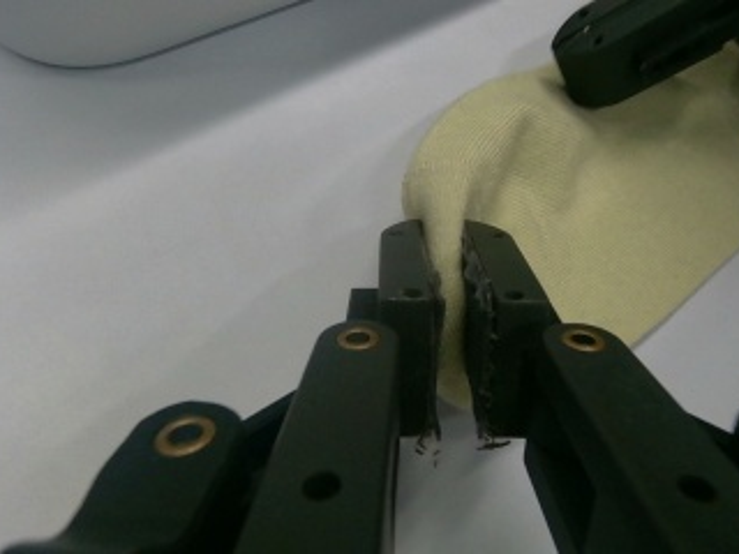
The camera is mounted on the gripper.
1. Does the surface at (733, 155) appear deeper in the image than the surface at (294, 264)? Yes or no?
Yes
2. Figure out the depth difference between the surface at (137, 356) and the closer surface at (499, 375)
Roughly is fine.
Approximately 3cm
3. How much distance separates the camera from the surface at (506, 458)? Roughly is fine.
Approximately 11cm
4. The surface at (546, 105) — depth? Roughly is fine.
Approximately 13cm
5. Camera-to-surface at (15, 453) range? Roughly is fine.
Approximately 10cm
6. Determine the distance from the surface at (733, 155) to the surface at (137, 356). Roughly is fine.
Approximately 18cm
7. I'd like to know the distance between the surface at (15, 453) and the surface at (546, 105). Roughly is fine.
Approximately 14cm
